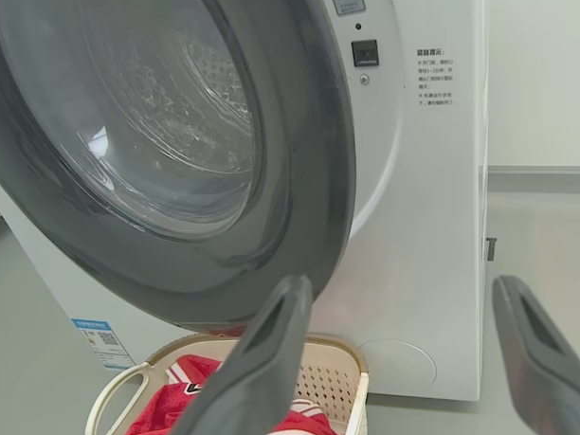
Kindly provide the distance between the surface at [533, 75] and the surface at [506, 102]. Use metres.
~0.072 metres.
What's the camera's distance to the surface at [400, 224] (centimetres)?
~45.7 centimetres.
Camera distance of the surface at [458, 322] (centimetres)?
~49.6 centimetres.
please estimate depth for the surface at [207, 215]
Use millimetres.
~516 millimetres.
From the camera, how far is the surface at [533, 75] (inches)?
~34.8 inches.
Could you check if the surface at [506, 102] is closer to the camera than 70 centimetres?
No.
